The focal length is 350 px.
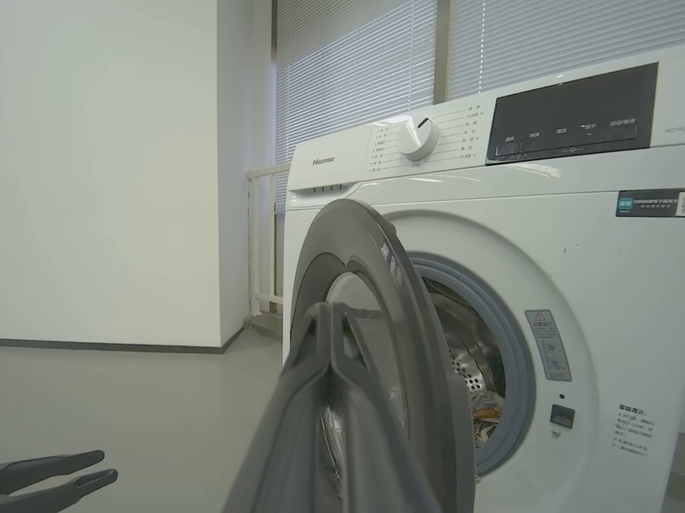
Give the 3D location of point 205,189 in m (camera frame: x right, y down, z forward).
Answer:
(-0.583, -0.285, 1.446)

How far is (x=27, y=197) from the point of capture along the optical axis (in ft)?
4.463

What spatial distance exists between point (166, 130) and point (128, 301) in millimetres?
764

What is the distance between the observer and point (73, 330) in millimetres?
1440

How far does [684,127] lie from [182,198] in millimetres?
1509

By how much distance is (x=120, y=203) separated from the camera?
4.647ft

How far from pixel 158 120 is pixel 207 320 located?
0.875 metres

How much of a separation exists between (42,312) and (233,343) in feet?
2.791

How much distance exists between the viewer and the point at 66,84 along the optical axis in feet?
4.353

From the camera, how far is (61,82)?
132.4 centimetres

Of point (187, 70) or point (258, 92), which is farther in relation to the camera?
point (258, 92)

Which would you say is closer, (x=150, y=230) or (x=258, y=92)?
(x=150, y=230)

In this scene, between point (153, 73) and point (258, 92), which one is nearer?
point (153, 73)

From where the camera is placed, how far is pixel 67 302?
143.0 cm

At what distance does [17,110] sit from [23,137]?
114 mm

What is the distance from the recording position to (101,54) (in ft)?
4.370

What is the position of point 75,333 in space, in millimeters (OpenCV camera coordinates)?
(-1179, 346, 1443)

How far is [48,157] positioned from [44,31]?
512 mm

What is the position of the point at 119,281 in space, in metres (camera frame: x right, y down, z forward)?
(-0.985, 0.114, 1.467)

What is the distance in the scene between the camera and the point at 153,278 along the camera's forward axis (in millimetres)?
1482

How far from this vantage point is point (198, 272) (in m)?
1.480
